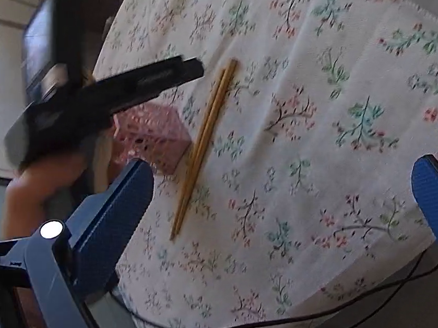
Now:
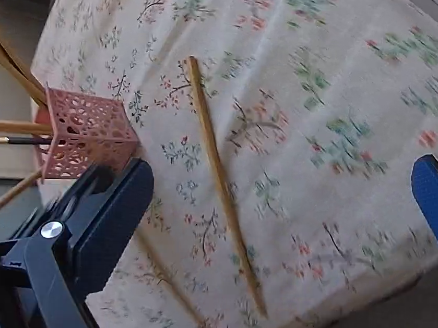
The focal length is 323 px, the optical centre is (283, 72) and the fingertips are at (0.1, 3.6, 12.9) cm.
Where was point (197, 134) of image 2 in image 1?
[241, 128]
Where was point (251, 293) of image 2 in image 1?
[283, 269]
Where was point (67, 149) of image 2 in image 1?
[126, 144]
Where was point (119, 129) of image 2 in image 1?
[174, 130]
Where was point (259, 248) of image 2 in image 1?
[292, 224]
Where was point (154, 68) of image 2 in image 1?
[205, 77]
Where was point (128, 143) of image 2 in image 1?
[180, 141]
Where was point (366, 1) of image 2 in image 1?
[378, 6]
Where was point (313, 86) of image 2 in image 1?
[336, 79]
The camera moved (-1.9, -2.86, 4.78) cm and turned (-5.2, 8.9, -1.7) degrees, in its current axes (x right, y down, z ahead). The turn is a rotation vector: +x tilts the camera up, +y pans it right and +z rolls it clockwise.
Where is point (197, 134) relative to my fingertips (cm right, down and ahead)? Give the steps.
Match in image 1: (241, 128)
Lens distortion: small
With the camera's turn undone = (241, 128) rotated by (5.2, -8.9, 1.7) degrees = (188, 97)
Disparity in y = 97 - 134 = -37 px
Pixels from centre = 97 - 72 = 25 px
Depth = (focal length × move down - pixels from centre × move ahead) / disparity = (323 × (-2.86) - 25 × 4.78) / (-37) = (-923.78 - 119.5) / (-37) = -1043.28 / (-37) = 28.2 cm
Right of the camera ≈ -7.8 cm
Down from the camera ≈ 5.6 cm
From the fingertips = (right, down, depth) - fingertips = (-7.8, 5.6, 28.2) - (0.1, 3.6, 12.9) = (-7.9, 2.0, 15.3) cm
Is that point where the fingertips would close? no
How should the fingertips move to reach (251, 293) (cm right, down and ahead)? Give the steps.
Match in image 1: (283, 269)
Lens distortion: too large to triangulate
Estimated depth ≈ 22.4 cm
Right of the camera ≈ -2.7 cm
Down from the camera ≈ 18.7 cm
From the fingertips = (right, down, depth) - fingertips = (-2.7, 18.7, 22.4) - (0.1, 3.6, 12.9) = (-2.8, 15.1, 9.5) cm
Is that point where the fingertips would close? no
